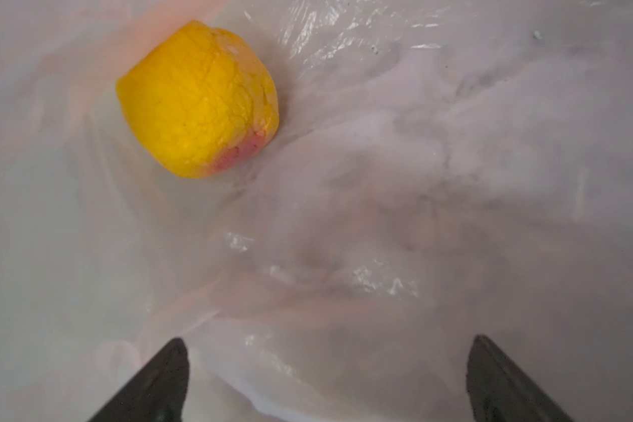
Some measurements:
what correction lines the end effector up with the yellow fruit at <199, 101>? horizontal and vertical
left 4.7 cm, up 4.9 cm
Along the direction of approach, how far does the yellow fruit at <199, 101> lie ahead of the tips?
6.3 cm
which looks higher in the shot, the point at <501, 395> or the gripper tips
the gripper tips
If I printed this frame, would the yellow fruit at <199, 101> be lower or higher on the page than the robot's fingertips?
higher
